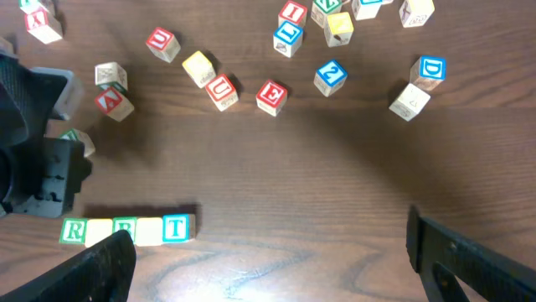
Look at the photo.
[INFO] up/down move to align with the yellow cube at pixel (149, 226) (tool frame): Down by 13.7 cm
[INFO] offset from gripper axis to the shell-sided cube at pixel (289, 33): Right by 3.0 cm, then up by 6.2 cm
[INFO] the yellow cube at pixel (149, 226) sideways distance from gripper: Left by 13.4 cm
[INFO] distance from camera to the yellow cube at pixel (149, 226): 31.0 cm
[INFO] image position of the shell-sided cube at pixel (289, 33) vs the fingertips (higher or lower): Higher
